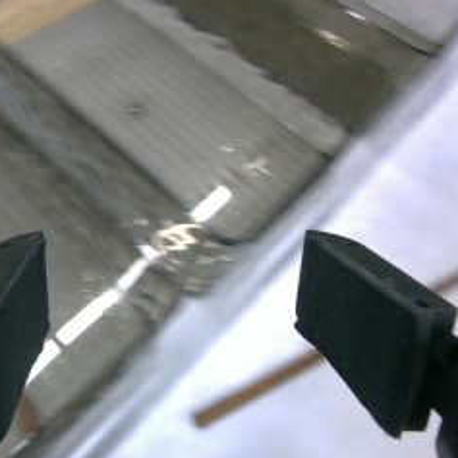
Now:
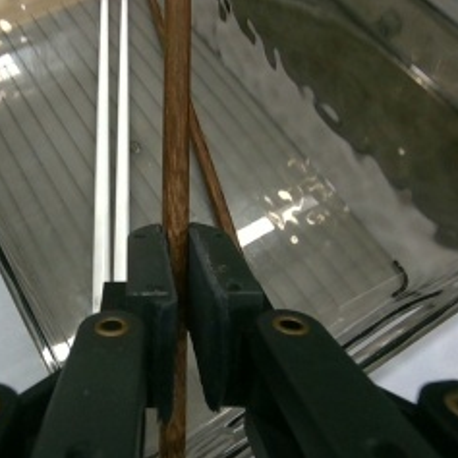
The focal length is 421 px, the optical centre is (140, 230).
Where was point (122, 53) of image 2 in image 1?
out of view
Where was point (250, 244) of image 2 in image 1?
hidden
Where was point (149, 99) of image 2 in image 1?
out of view
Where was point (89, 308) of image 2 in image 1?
out of view
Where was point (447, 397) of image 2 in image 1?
on the gripper
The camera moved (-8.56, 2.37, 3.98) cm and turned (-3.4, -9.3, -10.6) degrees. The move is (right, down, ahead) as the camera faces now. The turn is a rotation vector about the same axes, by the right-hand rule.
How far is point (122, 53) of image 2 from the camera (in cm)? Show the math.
Match in image 1: out of view, so can't triangulate
Depth ≈ 24.2 cm
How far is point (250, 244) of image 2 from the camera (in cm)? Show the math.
Match in image 1: hidden, so can't triangulate
Depth ≈ 19.6 cm
